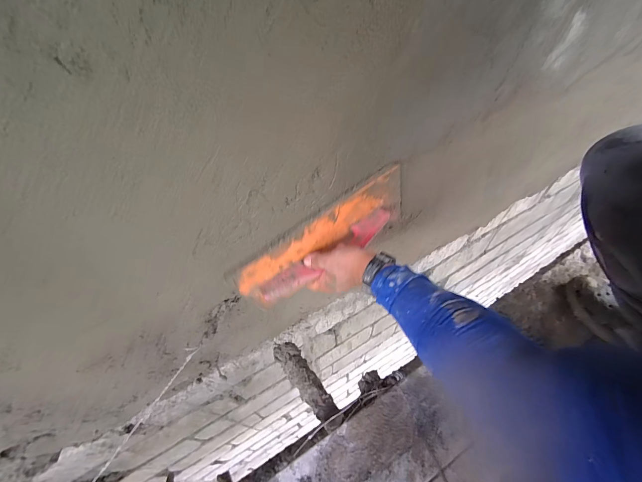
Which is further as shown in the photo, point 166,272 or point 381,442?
point 381,442

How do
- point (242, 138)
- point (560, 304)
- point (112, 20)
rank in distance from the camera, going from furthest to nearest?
point (560, 304)
point (242, 138)
point (112, 20)

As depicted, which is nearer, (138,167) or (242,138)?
(138,167)

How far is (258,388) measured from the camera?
1.09 meters

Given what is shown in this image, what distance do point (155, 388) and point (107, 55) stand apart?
1.977ft

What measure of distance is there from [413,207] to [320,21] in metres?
0.43

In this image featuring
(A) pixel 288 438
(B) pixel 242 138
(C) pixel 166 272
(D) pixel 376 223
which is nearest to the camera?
(B) pixel 242 138

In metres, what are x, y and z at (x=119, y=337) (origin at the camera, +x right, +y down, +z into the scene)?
(-0.304, 0.146, 0.445)

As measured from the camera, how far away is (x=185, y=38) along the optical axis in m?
0.24

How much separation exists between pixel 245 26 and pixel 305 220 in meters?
0.27

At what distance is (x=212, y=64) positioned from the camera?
0.877 feet

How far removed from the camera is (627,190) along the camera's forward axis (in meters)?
0.41

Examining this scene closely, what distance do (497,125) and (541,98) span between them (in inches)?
4.79

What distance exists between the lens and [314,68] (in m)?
0.32

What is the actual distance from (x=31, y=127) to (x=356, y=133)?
0.33 meters

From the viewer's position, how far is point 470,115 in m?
0.52

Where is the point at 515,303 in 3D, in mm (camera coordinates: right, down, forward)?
(461, 149, 700)

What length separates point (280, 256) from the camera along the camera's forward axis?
48.6 cm

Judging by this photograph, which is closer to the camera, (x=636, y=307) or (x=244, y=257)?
(x=244, y=257)

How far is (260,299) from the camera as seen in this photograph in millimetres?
533

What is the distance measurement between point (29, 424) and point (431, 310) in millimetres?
651

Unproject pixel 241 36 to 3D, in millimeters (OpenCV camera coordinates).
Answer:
(-71, -183, 264)

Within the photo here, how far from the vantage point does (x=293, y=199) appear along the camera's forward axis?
435mm
